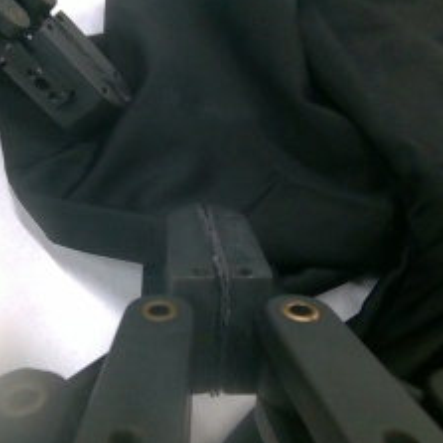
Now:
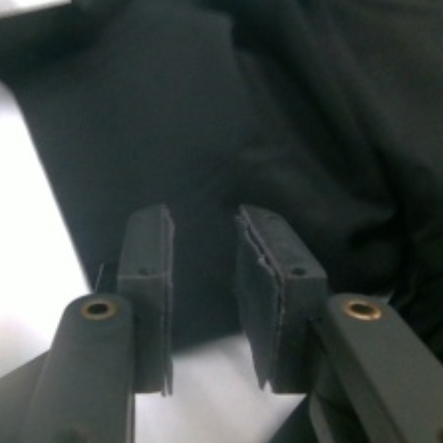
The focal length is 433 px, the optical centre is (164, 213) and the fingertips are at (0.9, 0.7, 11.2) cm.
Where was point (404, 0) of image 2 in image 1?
out of view
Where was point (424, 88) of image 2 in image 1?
[408, 70]
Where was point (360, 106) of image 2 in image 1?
[344, 90]
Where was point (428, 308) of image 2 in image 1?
[419, 279]
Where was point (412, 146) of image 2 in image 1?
[397, 124]
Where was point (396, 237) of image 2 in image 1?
[390, 214]
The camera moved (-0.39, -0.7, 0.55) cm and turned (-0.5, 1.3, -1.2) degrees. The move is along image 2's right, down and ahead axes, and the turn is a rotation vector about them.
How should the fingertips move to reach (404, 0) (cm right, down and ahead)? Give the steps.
Same point in image 1: out of view, so can't triangulate
Depth by eye ~ 21.1 cm
Right of the camera ~ 11.8 cm
Down from the camera ~ -10.5 cm
Offset = (right, down, depth) - fingertips = (11.8, -10.5, 21.1) - (0.9, 0.7, 11.2) = (10.9, -11.2, 9.9) cm
Would the fingertips close on that exact spot? no
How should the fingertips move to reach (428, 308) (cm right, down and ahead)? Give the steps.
Same point in image 1: (419, 279)
Lens distortion: small
Without the rotation = (419, 279) rotated by (0.5, -1.3, 1.2) degrees = (404, 279)
Parallax in y = 279 - 308 = -29 px
Pixels from centre = 279 - 213 = 66 px
Depth = (focal length * move down - pixels from centre * move ahead) / parallax = (433 * (-0.7) - 66 * 0.55) / (-29) = (-303.1 - 36.3) / (-29) = -339.4 / (-29) = 11.7 cm
Right of the camera = (x - centre x) * depth / focal length = (428 - 164) * 11.7 / 433 = 7.1 cm
Down from the camera = (y - centre y) * depth / focal length = (308 - 213) * 11.7 / 433 = 2.6 cm
Offset = (right, down, depth) - fingertips = (7.1, 2.6, 11.7) - (0.9, 0.7, 11.2) = (6.2, 1.9, 0.5) cm
Would the fingertips close on that exact spot? no
